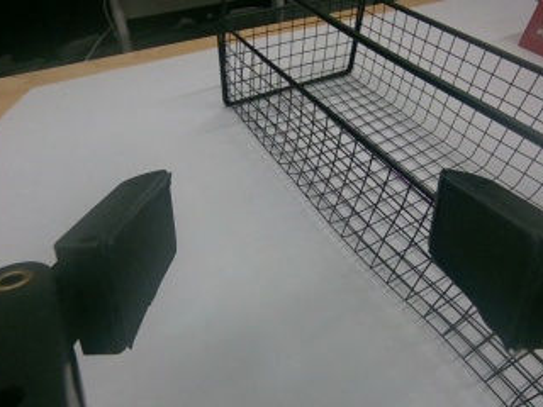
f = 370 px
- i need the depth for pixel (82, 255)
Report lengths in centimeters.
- Looks like 6.8 centimetres.
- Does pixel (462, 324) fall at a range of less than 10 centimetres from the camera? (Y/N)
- N
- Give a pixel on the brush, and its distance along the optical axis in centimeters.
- I can't find the brush in this picture.
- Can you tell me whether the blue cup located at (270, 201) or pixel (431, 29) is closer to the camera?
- I don't see the blue cup anywhere in the frame.
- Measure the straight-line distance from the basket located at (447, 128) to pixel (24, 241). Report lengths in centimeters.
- Around 33.9 centimetres.
